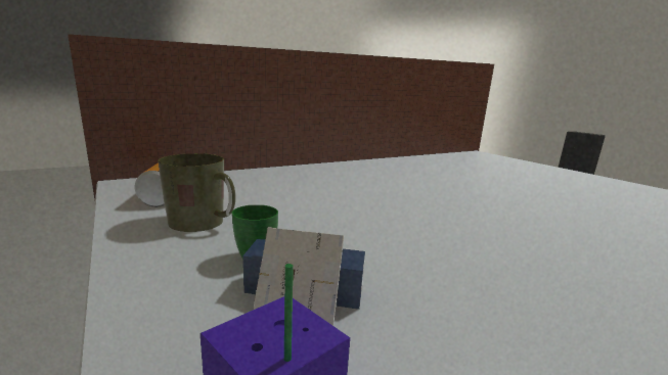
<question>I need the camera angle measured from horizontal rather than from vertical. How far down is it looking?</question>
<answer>about 16 degrees</answer>
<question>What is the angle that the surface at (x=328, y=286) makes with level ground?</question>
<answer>about 54 degrees</answer>
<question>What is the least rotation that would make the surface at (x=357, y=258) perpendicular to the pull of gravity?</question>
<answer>about 0 degrees</answer>
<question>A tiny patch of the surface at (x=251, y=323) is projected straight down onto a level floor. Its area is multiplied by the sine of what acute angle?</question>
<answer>about 90 degrees</answer>
